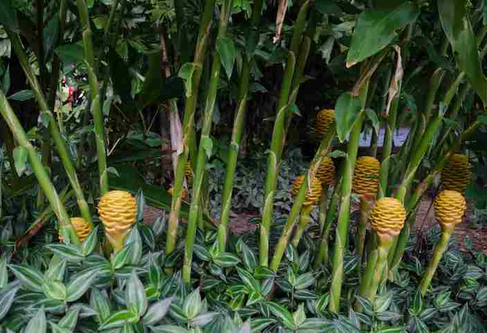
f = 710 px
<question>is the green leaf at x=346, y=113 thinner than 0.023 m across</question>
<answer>nope</answer>
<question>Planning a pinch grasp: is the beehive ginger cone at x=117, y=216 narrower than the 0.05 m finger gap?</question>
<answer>nope</answer>
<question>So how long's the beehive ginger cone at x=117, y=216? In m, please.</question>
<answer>approximately 0.13 m</answer>
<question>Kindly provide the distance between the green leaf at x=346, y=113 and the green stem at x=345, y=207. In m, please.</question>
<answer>approximately 0.29 m</answer>
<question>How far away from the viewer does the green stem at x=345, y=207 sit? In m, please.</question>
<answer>approximately 1.69 m</answer>
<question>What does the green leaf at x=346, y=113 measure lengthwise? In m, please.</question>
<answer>approximately 0.10 m</answer>
